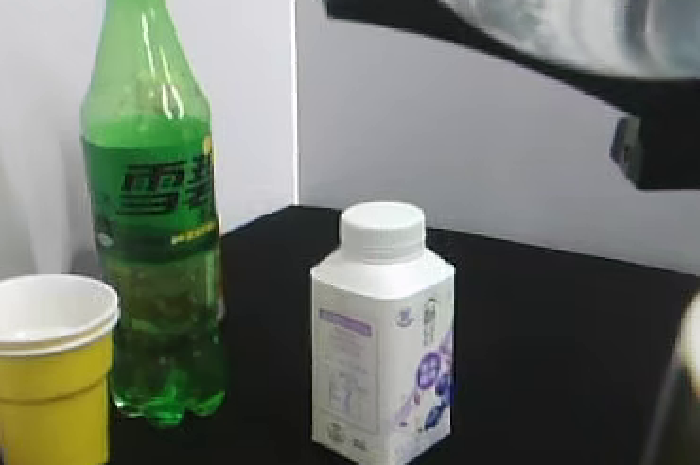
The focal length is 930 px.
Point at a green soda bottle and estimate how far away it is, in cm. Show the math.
Position in the image: (146, 114)
Endpoints: (90, 184), (212, 174)
Size in pixels = √((212 − 90)² + (184 − 174)²) = 122 px
True size ≈ 5.9 cm
Distance = focal length × true size ÷ size in pixels = 930 × 5.9 ÷ 122 = 45.0 cm
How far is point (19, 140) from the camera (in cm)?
56.8
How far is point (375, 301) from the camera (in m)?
0.420
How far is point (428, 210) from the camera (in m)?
0.809
